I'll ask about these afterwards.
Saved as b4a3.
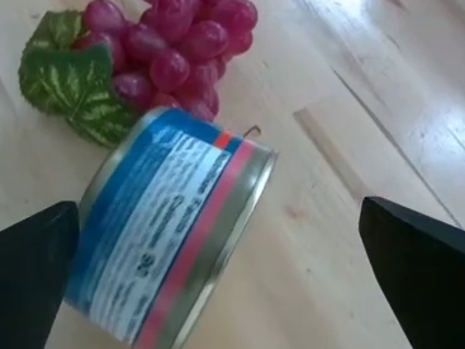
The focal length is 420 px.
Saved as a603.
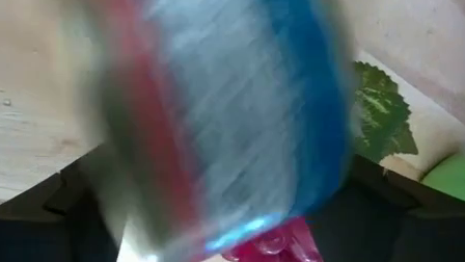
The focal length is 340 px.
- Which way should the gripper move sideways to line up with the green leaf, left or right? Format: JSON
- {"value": "right"}
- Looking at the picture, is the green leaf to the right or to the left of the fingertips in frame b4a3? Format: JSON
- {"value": "left"}
